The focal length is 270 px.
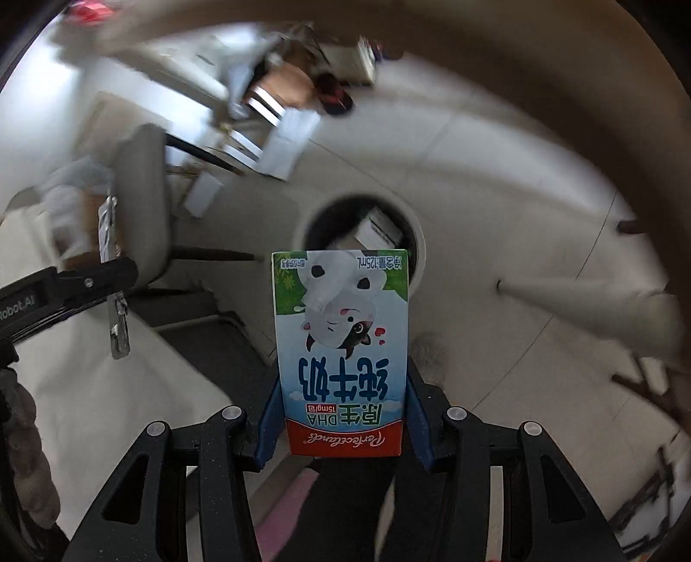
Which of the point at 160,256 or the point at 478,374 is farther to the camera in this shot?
the point at 478,374

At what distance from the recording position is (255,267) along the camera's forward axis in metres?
0.768

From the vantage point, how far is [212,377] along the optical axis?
57.9 cm

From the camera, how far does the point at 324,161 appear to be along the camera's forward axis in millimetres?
694

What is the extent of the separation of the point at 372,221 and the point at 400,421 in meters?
0.378

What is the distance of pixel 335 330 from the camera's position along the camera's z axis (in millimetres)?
93

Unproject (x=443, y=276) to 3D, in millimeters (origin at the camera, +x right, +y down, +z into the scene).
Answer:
(248, -41, 623)

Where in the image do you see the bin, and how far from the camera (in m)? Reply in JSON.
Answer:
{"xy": [413, 222], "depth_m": 0.407}

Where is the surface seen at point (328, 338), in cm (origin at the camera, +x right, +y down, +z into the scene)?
(-0.5, 1.6, 9.3)

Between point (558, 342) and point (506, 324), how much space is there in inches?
7.03

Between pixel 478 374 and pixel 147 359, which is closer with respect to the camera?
pixel 147 359

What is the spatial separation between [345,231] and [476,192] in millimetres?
356

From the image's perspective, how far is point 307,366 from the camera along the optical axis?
0.308ft

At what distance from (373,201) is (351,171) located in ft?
0.894

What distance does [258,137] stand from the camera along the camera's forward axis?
29.31 inches

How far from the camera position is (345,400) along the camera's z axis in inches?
3.69

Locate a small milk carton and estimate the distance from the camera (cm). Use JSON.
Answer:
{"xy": [341, 350], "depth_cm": 9.3}

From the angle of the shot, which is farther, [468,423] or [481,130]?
[481,130]

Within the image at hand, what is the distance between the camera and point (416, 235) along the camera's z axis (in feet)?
1.337

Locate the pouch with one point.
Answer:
(115, 320)
